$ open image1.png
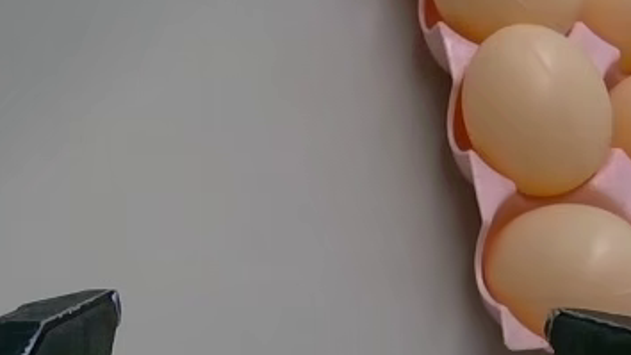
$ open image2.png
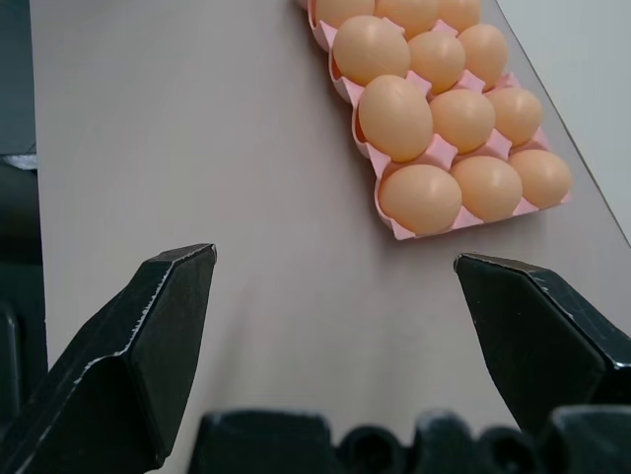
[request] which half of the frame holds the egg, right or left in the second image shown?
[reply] Right
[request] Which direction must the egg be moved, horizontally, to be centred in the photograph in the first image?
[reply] Left
